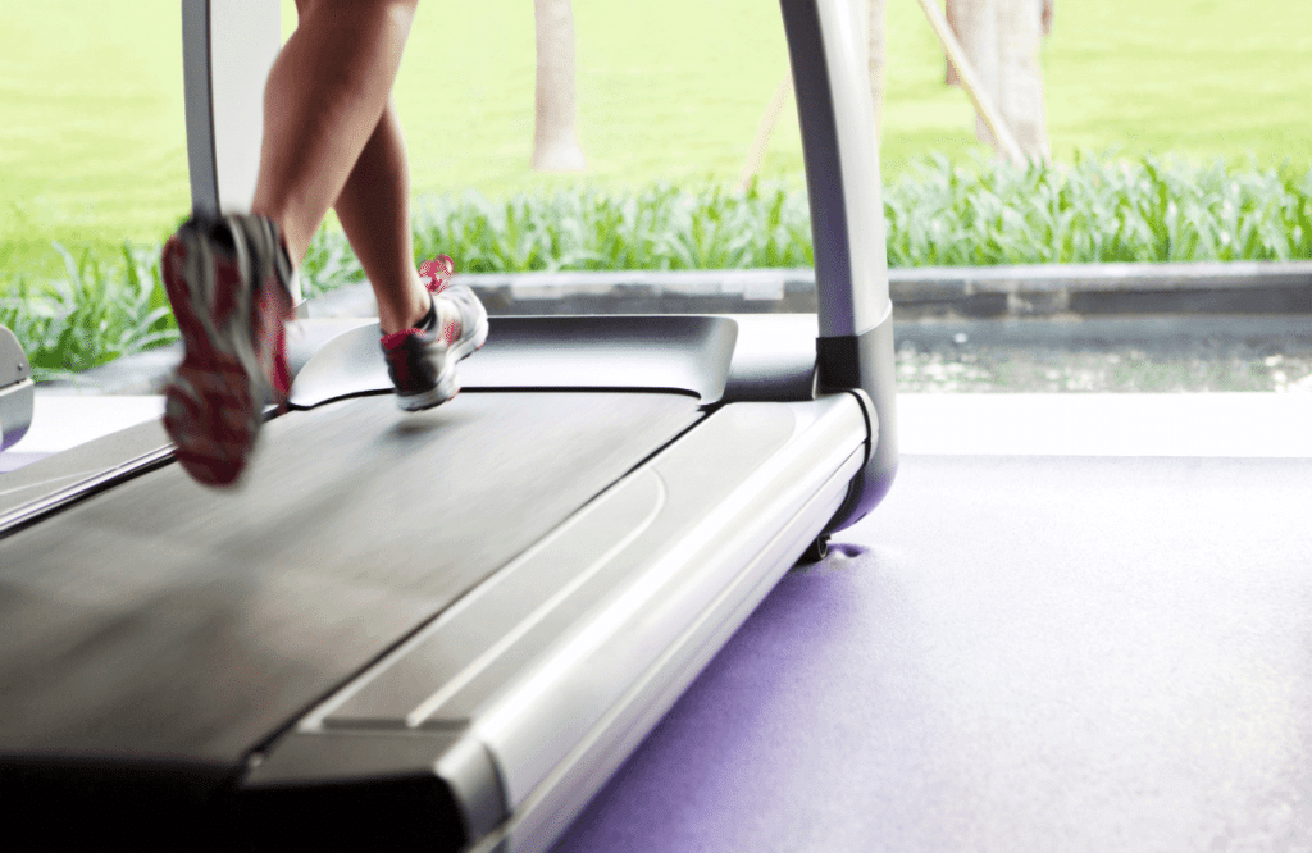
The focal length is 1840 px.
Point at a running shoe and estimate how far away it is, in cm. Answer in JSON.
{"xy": [226, 341], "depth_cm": 169.8}
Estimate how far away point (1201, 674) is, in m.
1.91
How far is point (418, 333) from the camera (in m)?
2.30
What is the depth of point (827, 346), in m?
2.25
